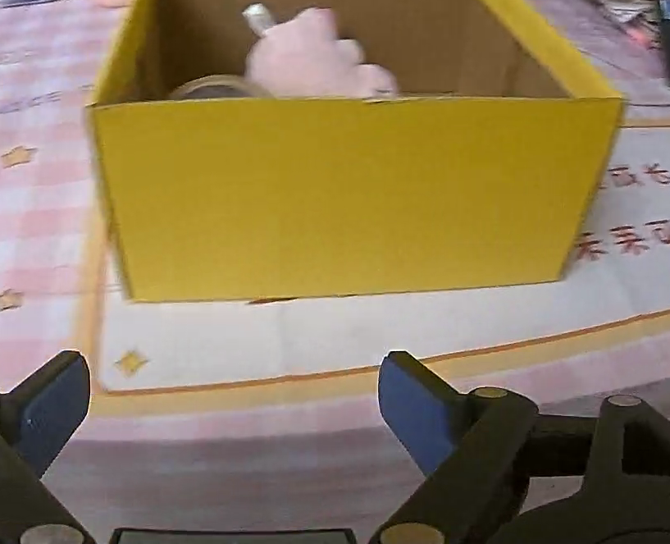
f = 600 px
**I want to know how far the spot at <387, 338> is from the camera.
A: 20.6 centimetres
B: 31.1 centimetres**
B: 31.1 centimetres

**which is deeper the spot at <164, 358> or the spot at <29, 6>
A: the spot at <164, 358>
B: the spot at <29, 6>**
B: the spot at <29, 6>

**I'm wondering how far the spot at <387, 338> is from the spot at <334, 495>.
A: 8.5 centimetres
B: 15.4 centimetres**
A: 8.5 centimetres

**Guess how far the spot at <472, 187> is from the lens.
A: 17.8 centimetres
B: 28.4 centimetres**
B: 28.4 centimetres

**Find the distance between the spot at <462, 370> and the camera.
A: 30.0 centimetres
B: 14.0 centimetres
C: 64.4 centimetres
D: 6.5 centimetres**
A: 30.0 centimetres

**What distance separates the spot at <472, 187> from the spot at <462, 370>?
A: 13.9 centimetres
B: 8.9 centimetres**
B: 8.9 centimetres

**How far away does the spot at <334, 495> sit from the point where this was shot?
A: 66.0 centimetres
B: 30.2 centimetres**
B: 30.2 centimetres

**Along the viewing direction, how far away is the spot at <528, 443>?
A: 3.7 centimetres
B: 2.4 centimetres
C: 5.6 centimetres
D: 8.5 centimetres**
D: 8.5 centimetres

